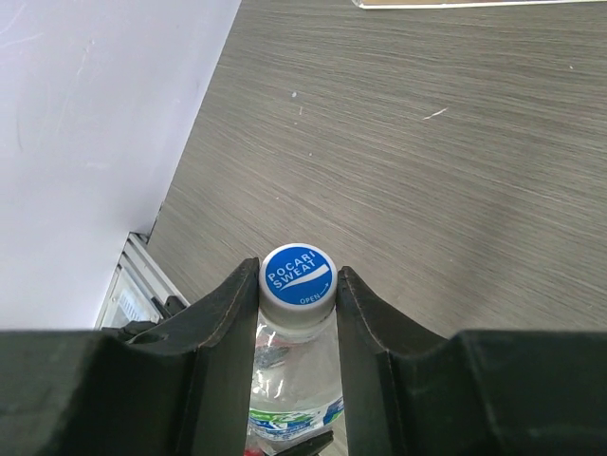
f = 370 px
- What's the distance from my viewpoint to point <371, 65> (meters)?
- about 0.428 meters
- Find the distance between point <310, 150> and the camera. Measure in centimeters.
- about 46.8 centimeters
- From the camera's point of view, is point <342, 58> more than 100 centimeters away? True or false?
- false
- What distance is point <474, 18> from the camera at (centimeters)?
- about 35.7 centimeters
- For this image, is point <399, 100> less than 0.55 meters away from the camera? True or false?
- true
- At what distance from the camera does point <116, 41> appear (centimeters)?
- about 58.2 centimeters
